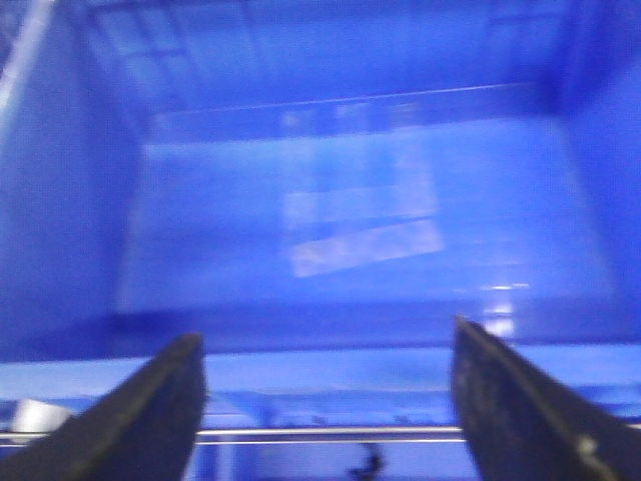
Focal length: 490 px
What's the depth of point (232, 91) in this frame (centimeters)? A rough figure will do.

The camera is 47cm from point (232, 91).

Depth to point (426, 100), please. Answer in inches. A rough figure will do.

Estimated at 18in.

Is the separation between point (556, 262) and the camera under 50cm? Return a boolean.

True

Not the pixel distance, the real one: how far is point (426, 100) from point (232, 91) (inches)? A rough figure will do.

Around 7in, point to point.

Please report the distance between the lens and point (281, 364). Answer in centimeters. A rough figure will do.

The depth is 21cm.

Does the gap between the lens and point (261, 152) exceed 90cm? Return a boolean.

False

